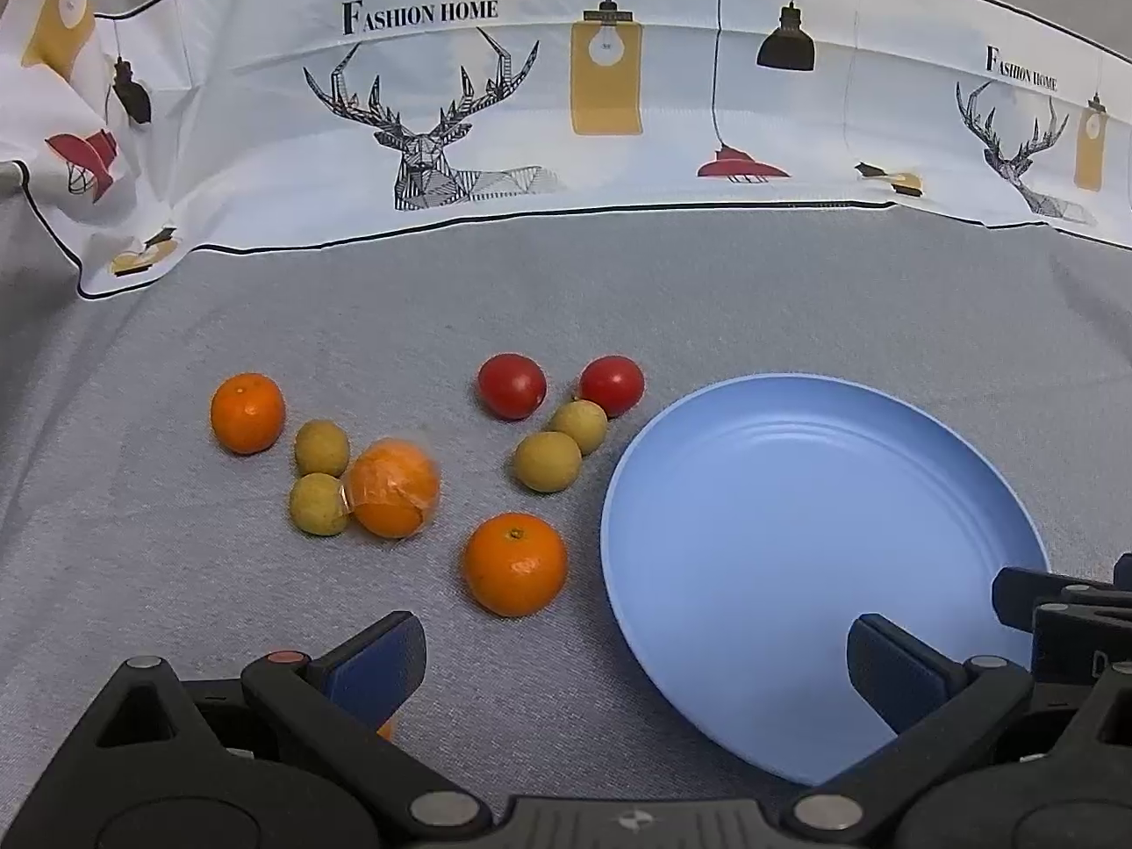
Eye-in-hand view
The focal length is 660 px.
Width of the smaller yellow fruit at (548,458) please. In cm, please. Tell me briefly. The true width of the smaller yellow fruit at (548,458) is 2.9 cm.
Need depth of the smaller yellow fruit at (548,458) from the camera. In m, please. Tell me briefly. In this image, the depth of the smaller yellow fruit at (548,458) is roughly 0.278 m.
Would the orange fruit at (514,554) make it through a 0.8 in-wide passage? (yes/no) no
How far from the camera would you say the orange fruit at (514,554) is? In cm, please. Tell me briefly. From the lens, the orange fruit at (514,554) is about 23.5 cm away.
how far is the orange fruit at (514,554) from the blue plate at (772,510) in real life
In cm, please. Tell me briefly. The distance from the blue plate at (772,510) to the orange fruit at (514,554) is 12.0 cm.
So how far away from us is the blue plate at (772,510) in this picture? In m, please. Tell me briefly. The blue plate at (772,510) is at a depth of 0.291 m.
